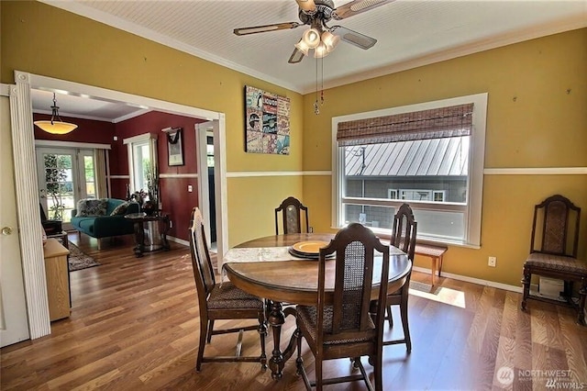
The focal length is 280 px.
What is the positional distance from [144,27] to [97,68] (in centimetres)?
63

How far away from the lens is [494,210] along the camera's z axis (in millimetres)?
3131

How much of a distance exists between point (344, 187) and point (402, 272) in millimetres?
2834

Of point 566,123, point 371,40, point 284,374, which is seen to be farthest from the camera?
point 566,123

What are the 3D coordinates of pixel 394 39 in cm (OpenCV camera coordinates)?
(108, -167, 297)

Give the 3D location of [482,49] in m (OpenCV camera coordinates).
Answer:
(2.11, -1.63, 3.09)

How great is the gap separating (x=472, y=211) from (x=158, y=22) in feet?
12.8

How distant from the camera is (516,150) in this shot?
2961mm

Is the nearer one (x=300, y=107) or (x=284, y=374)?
(x=284, y=374)

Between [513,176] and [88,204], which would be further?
[88,204]

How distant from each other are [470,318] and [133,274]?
3.92 meters

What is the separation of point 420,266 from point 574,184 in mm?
1796

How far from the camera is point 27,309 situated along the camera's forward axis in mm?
2229

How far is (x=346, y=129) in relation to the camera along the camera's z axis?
4234mm

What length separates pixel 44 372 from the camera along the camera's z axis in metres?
1.89

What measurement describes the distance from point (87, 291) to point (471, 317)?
4038 millimetres

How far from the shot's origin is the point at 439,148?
3527 mm

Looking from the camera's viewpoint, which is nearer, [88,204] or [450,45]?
[450,45]

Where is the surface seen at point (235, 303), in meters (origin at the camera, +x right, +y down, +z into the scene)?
(-0.40, 0.74, 1.92)

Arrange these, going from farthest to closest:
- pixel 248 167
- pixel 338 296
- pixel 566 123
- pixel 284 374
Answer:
pixel 248 167
pixel 566 123
pixel 284 374
pixel 338 296

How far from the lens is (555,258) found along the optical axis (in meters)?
2.64

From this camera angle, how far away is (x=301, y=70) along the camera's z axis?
385 centimetres

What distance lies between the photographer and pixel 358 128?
13.5ft
